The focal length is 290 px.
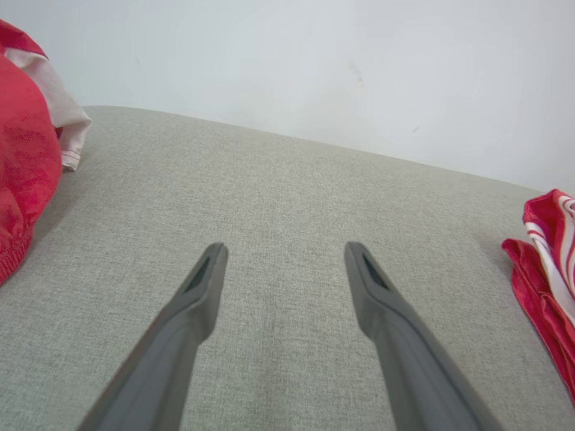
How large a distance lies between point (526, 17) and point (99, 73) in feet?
2.78

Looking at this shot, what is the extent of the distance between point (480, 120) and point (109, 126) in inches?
28.00

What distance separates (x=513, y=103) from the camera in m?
0.62

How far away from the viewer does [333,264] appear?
0.23 meters

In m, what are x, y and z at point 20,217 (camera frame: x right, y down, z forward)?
(-0.158, 0.001, 0.166)

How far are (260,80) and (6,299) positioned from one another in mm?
560

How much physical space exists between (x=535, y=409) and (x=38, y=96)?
35.5 centimetres

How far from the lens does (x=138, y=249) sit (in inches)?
7.89

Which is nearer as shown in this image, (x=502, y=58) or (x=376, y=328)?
(x=376, y=328)

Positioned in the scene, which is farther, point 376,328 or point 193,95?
point 193,95

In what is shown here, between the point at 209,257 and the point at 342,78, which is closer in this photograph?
the point at 209,257

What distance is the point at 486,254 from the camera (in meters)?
0.27

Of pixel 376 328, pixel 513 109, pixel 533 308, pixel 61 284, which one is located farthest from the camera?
pixel 513 109

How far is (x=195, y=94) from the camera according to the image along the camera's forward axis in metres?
0.62

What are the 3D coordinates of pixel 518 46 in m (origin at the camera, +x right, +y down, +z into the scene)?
(0.449, -0.328, 0.554)

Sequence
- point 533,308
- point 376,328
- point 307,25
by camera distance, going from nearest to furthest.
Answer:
1. point 376,328
2. point 533,308
3. point 307,25

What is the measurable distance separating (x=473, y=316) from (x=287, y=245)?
0.14 m

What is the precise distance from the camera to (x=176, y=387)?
2.55 inches

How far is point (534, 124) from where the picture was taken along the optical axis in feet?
2.12

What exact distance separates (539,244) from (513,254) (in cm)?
3.0

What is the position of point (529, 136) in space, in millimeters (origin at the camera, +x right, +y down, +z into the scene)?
(548, -180, 662)

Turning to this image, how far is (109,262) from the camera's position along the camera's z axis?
18.8 centimetres

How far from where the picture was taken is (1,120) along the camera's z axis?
0.478 ft
